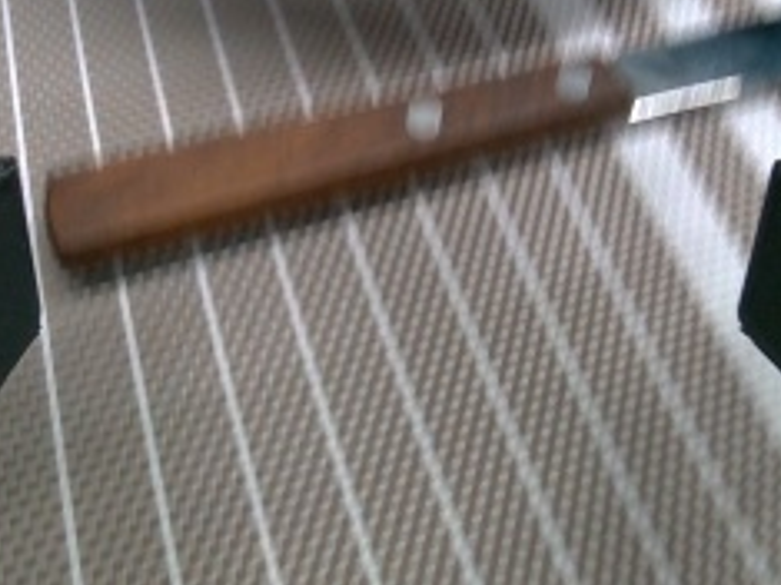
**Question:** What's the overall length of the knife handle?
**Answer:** Taking its longest dimension, the knife handle measures about 4.1 inches.

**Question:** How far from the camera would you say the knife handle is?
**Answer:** The knife handle sits 4.7 inches from the camera.

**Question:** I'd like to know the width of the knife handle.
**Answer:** The physical width of the knife handle comes out to 0.5 inches.

